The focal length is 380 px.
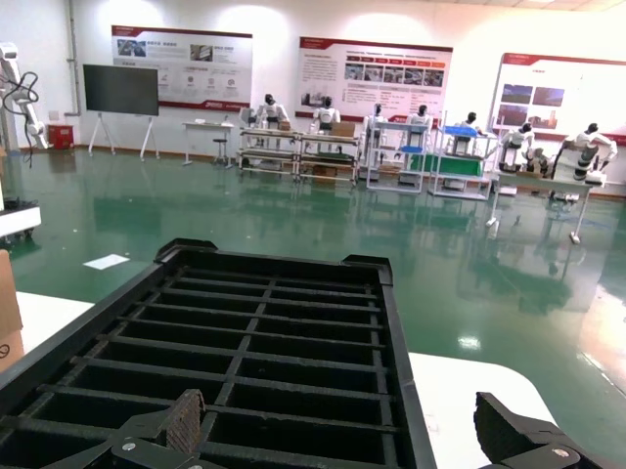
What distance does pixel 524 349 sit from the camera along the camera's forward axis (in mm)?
2110

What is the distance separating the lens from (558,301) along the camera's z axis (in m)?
2.762

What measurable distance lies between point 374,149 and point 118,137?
4.654 metres

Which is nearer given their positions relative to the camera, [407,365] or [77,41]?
[407,365]

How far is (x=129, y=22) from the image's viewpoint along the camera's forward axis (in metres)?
6.574

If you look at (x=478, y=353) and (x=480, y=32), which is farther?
(x=480, y=32)

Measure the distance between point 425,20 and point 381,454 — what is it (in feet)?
23.743

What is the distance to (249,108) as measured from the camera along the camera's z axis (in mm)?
6547

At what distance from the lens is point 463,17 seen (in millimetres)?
6172

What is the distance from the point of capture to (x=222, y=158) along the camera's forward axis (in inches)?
270.95

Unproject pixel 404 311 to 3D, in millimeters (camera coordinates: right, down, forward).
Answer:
(561, 467, 2409)

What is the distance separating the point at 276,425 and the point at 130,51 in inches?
310.88

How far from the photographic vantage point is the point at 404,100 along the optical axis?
6525 millimetres

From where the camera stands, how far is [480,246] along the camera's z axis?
3853 mm

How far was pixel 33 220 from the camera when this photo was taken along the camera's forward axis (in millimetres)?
2895

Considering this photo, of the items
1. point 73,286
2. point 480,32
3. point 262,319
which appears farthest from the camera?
point 480,32

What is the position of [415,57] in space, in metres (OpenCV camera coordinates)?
(1.667, -3.000, 6.348)

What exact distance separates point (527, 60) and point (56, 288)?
23.438 ft

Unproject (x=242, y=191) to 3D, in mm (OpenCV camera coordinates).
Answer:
(-986, -607, 5183)

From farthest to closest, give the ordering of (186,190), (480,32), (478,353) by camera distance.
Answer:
(480,32) > (186,190) > (478,353)

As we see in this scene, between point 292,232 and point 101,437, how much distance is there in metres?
3.477

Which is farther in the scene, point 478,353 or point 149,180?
point 149,180

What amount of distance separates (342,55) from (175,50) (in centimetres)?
290.5
